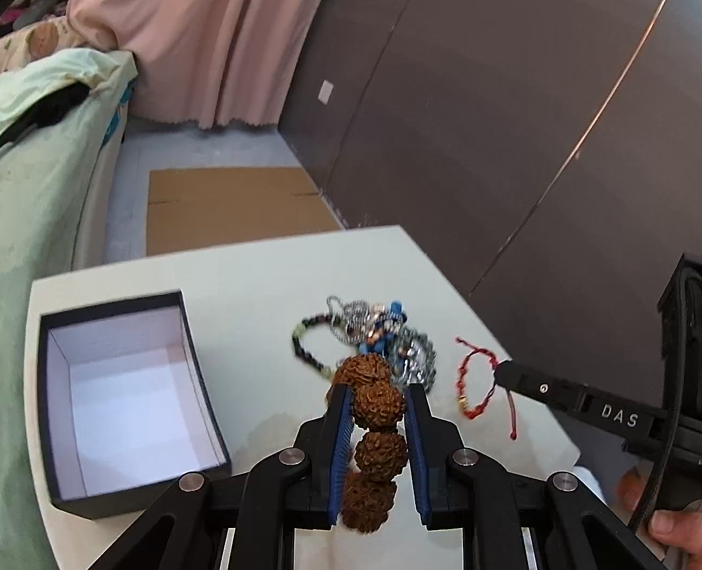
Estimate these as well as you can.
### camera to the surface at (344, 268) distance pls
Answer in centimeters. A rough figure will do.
Around 34 cm.

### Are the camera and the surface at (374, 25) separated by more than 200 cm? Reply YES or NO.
NO

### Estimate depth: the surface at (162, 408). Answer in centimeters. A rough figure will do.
Maybe 18 cm.

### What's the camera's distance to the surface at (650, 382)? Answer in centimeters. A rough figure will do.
Maybe 40 cm.

